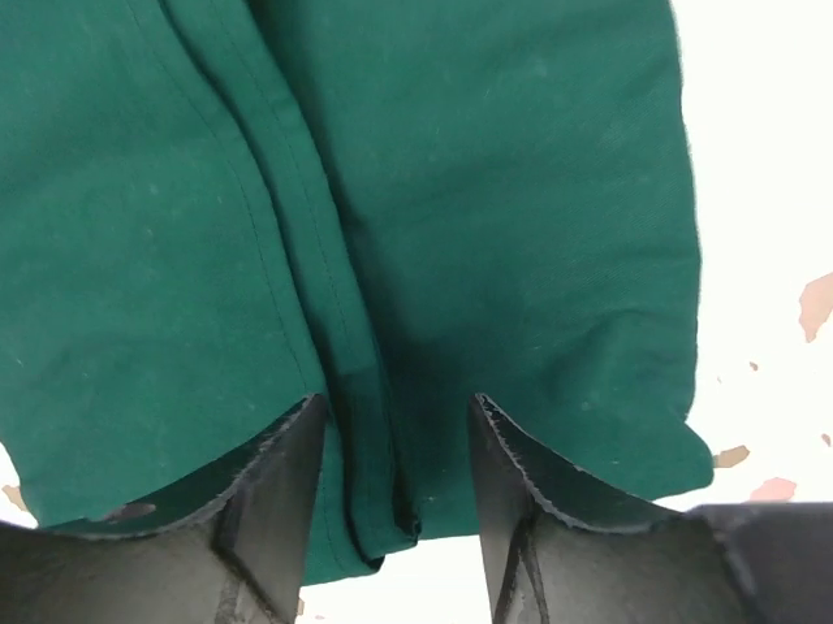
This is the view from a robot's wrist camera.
- what sideways move puts the gripper in line with the folded hem near (367, 442)? Answer in cm. A rough figure will do. Digits only. Positive means right.
= -1
